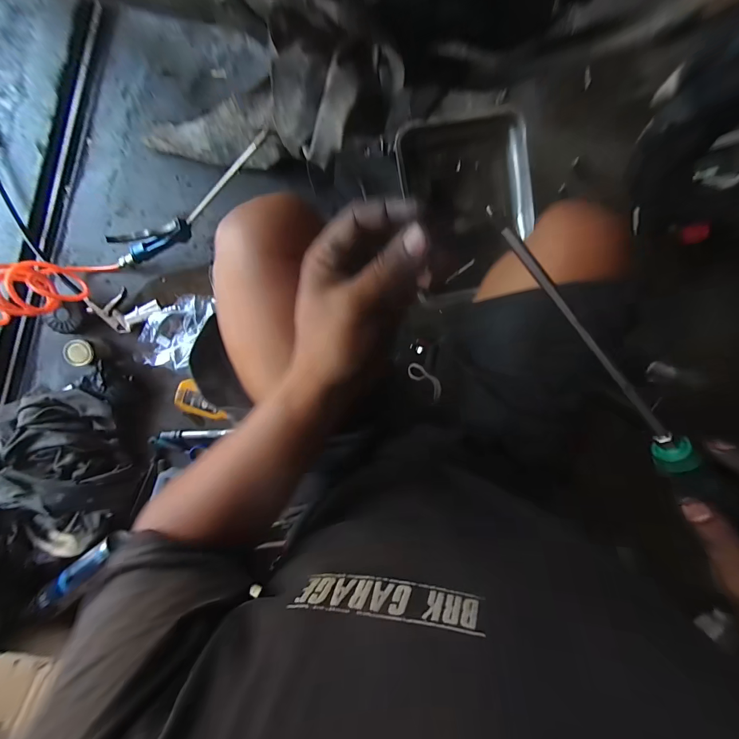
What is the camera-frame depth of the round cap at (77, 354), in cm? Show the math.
Edges: (62, 353), (95, 353)
Real size across the view: about 6.0 cm
Size in pixels = 95 - 62 = 33 px
Focal length: about 320 px
Depth = focal length * real size / size in pixels = 320 * 6.0 / 33 = 58.2 cm
